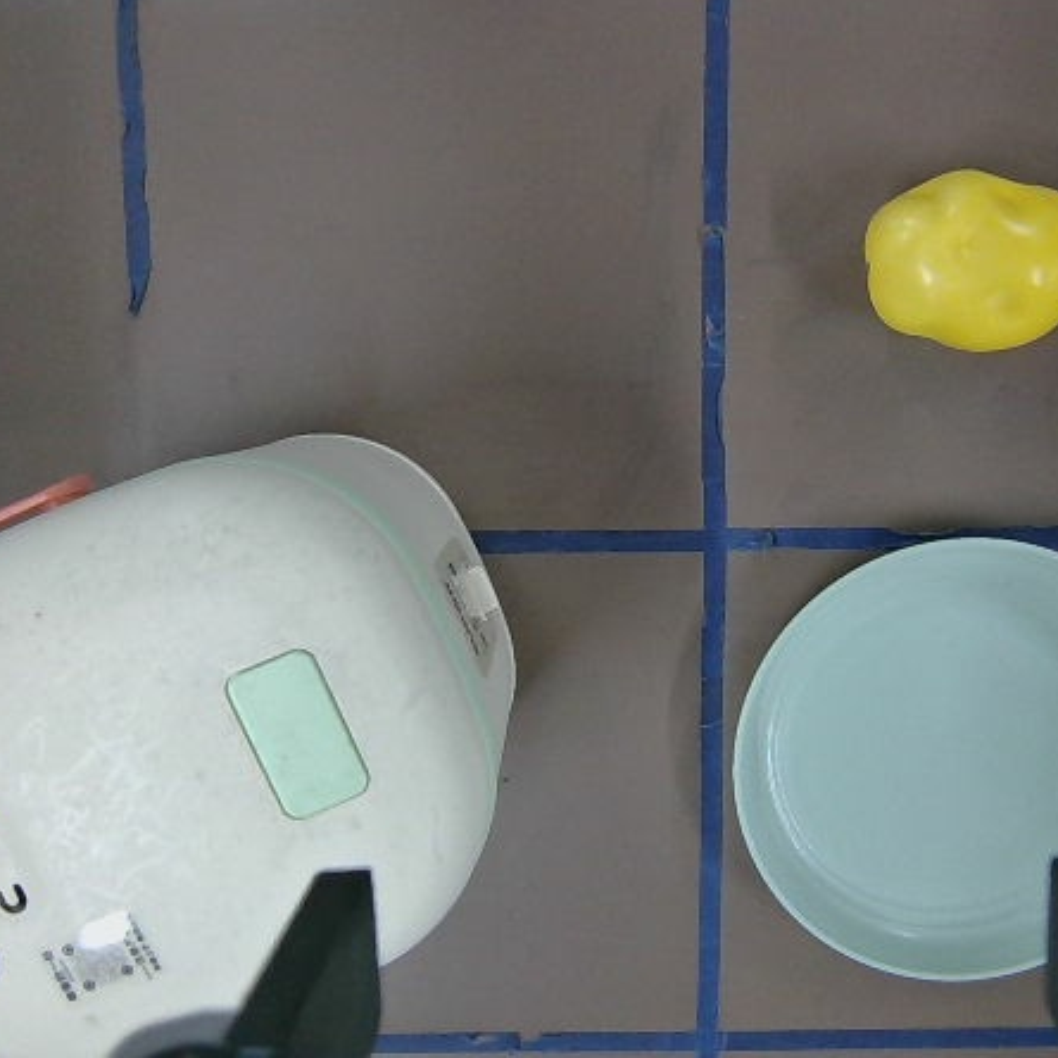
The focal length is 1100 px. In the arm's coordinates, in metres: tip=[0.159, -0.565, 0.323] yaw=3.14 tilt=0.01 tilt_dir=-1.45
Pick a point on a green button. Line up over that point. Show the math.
Green button: pixel (281, 700)
Spot straight below the gripper: (654, 559)
Gap right in the picture ≈ -0.107 m
Gap up in the picture ≈ -0.009 m
Picture right, in the arm's axes = (cos(yaw), sin(yaw)) = (cos(3.14), sin(3.14)) = (-1.000, 0.002)
Picture up, in the arm's axes = (-sin(yaw), cos(yaw)) = (-0.002, -1.000)
Move = gap right × picture right + gap up × picture up = -0.107 × (-1.000, 0.002) + (-0.009) × (-0.002, -1.000) = (0.107, 0.009) m
Goal = tip + move = (0.159, -0.565) + (0.107, 0.009) = (0.266, -0.556) m
Length of the move = √(0.107² + 0.009²) = 0.107 m
Lined up before the move (within 0.02 m)? 0.107 ≥ 0.02, so no
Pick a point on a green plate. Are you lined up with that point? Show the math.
Green plate: pixel (968, 714)
Spot straight below the gripper: (654, 559)
Gap right in the picture ≈ 0.141 m
Gap up in the picture ≈ -0.073 m
Picture right, in the arm's axes = (cos(yaw), sin(yaw)) = (cos(3.14), sin(3.14)) = (-1.000, 0.002)
Picture up, in the arm's axes = (-sin(yaw), cos(yaw)) = (-0.002, -1.000)
Move = gap right × picture right + gap up × picture up = 0.141 × (-1.000, 0.002) + (-0.073) × (-0.002, -1.000) = (-0.141, 0.073) m
Goal = tip + move = (0.159, -0.565) + (-0.141, 0.073) = (0.018, -0.492) m
Length of the move = √((-0.141)² + 0.073²) = 0.159 m
Lined up (within 0.02 m)? 0.159 ≥ 0.02, so no
